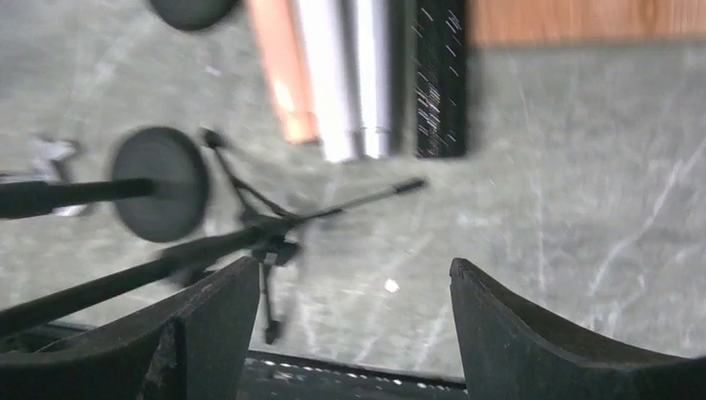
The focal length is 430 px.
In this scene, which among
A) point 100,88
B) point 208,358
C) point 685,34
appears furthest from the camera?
point 100,88

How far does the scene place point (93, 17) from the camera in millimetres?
426

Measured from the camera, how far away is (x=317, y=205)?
37.1 cm

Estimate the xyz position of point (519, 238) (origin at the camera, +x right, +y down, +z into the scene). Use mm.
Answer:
(126, 29, 320)

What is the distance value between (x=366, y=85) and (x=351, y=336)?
0.211 meters

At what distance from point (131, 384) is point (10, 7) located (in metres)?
0.550

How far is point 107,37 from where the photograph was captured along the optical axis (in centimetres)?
42.3

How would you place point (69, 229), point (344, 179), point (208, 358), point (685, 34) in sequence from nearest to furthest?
point (208, 358)
point (685, 34)
point (344, 179)
point (69, 229)

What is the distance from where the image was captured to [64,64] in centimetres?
44.3

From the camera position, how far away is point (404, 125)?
1.113ft

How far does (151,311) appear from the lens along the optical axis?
9.6 cm

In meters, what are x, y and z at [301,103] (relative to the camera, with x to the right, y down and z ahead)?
(-0.040, -0.076, 0.341)

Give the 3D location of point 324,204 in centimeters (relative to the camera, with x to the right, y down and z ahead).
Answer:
(-2.4, 0.4, 36.9)

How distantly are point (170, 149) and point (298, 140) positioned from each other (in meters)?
0.130

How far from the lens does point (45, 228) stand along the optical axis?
47.7 cm

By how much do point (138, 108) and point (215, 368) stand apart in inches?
14.94

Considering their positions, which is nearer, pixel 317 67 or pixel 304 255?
pixel 317 67

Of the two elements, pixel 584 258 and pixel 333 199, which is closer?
pixel 584 258

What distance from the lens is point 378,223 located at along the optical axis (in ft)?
1.164

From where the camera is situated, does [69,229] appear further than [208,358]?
Yes

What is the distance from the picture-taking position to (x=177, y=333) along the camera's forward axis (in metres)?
0.088

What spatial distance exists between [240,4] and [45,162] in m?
0.263
